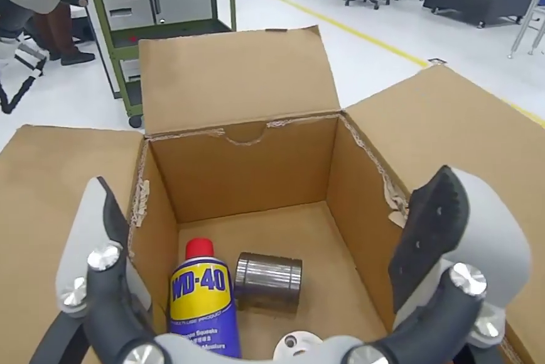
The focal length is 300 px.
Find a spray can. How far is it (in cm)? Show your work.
Position in the image: (203, 301)
Endpoints: (169, 303), (234, 296)
Span in pixels = sqrt((234 - 169)^2 + (303 - 296)^2) = 65 px
True span ≈ 6.3 cm
Distance from the camera = focal length * true span / span in pixels = 300 * 6.3 / 65 = 29.1 cm
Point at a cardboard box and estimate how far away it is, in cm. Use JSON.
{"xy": [253, 158], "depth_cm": 36.9}
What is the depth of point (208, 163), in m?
0.36
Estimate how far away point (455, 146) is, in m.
0.25
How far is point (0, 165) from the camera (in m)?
0.28
